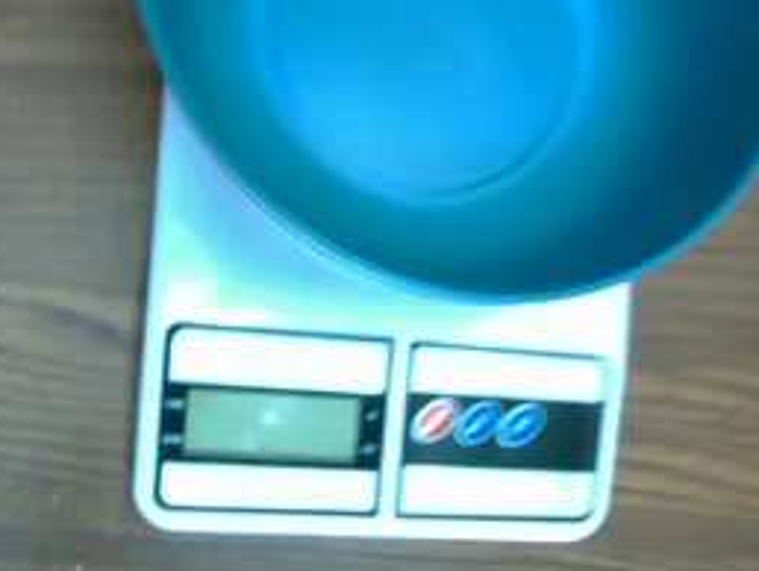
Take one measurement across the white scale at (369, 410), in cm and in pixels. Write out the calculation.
Physical size ≈ 15.5 cm
Edges: (148, 311), (629, 354)
Apparent size = √((629 - 148)² + (354 - 311)²) = 483 px
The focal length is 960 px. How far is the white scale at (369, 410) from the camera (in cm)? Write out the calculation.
Distance from the camera = focal length × physical size / apparent size = 960 × 15.5 / 483 = 30.8 cm
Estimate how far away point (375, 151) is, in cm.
28.7
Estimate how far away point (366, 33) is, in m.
0.284
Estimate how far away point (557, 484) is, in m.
0.316
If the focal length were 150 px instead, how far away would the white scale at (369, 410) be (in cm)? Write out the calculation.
Distance from the camera = focal length × physical size / apparent size = 150 × 15.5 / 483 = 4.8 cm
